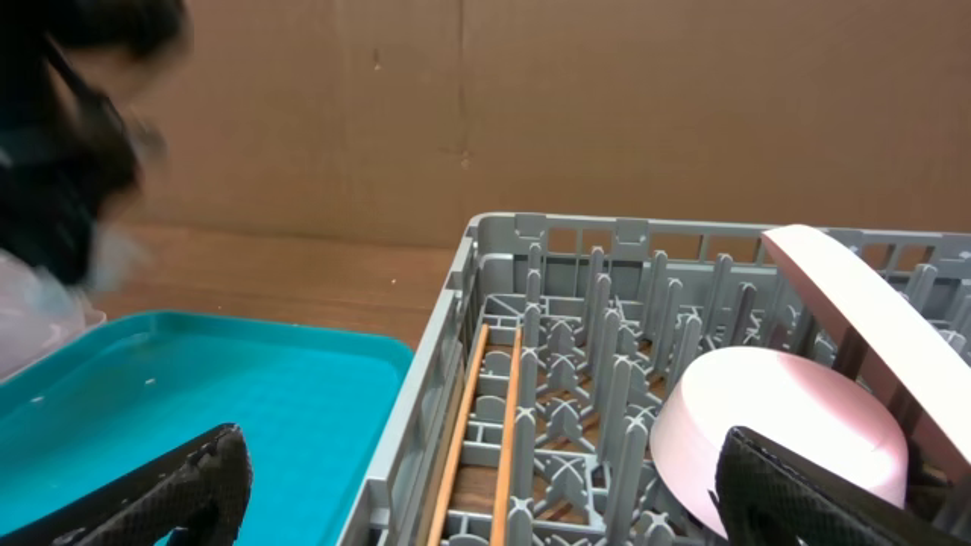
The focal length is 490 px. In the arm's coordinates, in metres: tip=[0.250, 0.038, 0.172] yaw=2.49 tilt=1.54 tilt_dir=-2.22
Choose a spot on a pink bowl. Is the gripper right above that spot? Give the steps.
Pink bowl: pixel (753, 387)
Where the gripper would land: below the image
Offset right in the image ≈ 0.141 m
Offset up in the image ≈ 0.132 m
Image right, in the arm's axes = (cos(yaw), sin(yaw)) = (cos(2.49), sin(2.49)) = (-0.795, 0.606)
Image up, in the arm's axes = (-sin(yaw), cos(yaw)) = (-0.606, -0.795)
Move = offset right × image right + offset up × image up = 0.141 × (-0.795, 0.606) + 0.132 × (-0.606, -0.795) = (-0.192, -0.019) m
Goal = tip + move = (0.250, 0.038) + (-0.192, -0.019) = (0.058, 0.019) m
Distance to move = √((-0.192)² + (-0.019)²) = 0.193 m
Lined up (within 0.02 m)? 0.193 ≥ 0.02, so no
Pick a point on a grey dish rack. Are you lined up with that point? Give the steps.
Grey dish rack: pixel (639, 293)
Where the gripper would land: below the image
Offset right in the image ≈ 0.154 m
Offset up in the image ≈ 0.351 m
Image right, in the arm's axes = (cos(yaw), sin(yaw)) = (cos(2.49), sin(2.49)) = (-0.795, 0.606)
Image up, in the arm's axes = (-sin(yaw), cos(yaw)) = (-0.606, -0.795)
Move = offset right × image right + offset up × image up = 0.154 × (-0.795, 0.606) + 0.351 × (-0.606, -0.795) = (-0.335, -0.186) m
Goal = tip + move = (0.250, 0.038) + (-0.335, -0.186) = (-0.085, -0.148) m
Distance to move = √((-0.335)² + (-0.186)²) = 0.383 m
Lined up (within 0.02 m)? 0.383 ≥ 0.02, so no
